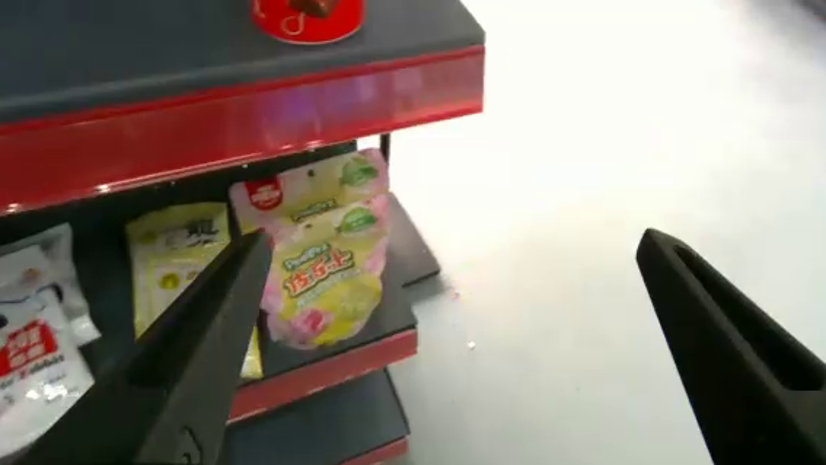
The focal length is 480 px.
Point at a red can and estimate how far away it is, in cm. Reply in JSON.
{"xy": [297, 21], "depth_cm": 25.6}
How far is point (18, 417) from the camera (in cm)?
51.3
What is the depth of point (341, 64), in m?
0.27
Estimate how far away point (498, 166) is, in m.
1.54
